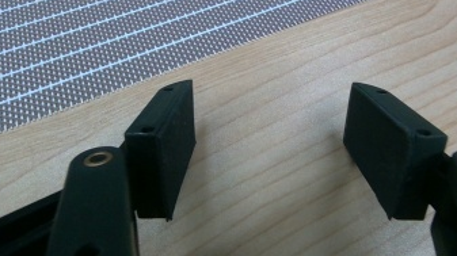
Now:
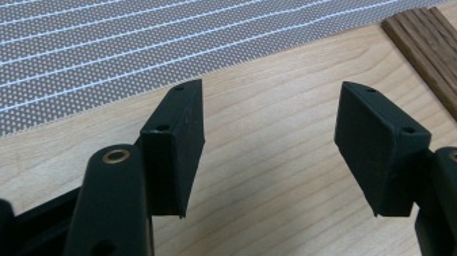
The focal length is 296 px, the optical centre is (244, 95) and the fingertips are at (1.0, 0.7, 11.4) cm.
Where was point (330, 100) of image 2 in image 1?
[393, 68]
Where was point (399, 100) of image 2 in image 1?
out of view
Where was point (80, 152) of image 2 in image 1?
[99, 141]
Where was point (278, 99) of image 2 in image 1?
[329, 70]
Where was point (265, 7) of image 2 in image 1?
out of view
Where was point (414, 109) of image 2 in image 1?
out of view
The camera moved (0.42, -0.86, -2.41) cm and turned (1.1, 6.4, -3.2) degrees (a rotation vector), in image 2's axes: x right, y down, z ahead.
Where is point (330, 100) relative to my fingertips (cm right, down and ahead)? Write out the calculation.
In image 1: (393, 68)
Lens distortion: small
Without the rotation = (393, 68) rotated by (-1.1, -6.4, 3.2) degrees = (354, 82)
Parallax in x = 354 - 330 = 24 px
Pixels from centre = 354 - 244 = 110 px
Depth = (focal length * move right - pixels from centre * move ahead) / parallax = (296 * 0.42 - 110 * (-2.41)) / 24 = (124.32 - (-265.1)) / 24 = 389.42 / 24 = 16.2 cm
Right of the camera = (x - centre x) * depth / focal length = (330 - 244) * 16.2 / 296 = 4.7 cm
Down from the camera = (y - centre y) * depth / focal length = (100 - 95) * 16.2 / 296 = 0.3 cm
From the fingertips = (right, down, depth) - fingertips = (4.7, 0.3, 16.2) - (1.0, 0.7, 11.4) = (3.7, -0.4, 4.8) cm
Would the fingertips close on that exact spot? no
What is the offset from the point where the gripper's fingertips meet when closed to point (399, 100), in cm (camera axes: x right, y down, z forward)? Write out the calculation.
In image 1: out of view, so can't triangulate
Estimated depth ~ 15.9 cm
Right of the camera = (x - centre x) * depth / focal length = (399 - 244) * 15.9 / 296 = 8.3 cm
Down from the camera = (y - centre y) * depth / focal length = (100 - 95) * 15.9 / 296 = 0.3 cm
From the fingertips = (right, down, depth) - fingertips = (8.3, 0.3, 15.9) - (1.0, 0.7, 11.4) = (7.3, -0.4, 4.5) cm
Would the fingertips close on that exact spot? no
